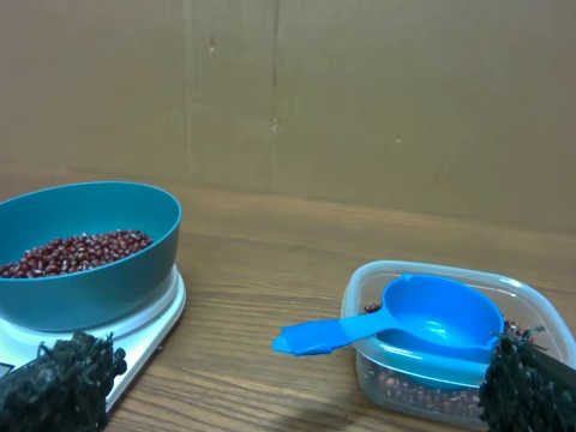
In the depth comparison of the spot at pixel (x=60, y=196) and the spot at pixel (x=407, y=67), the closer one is the spot at pixel (x=60, y=196).
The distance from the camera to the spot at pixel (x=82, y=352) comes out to 8.4 cm.
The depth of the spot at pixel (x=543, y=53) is 47.6 cm.
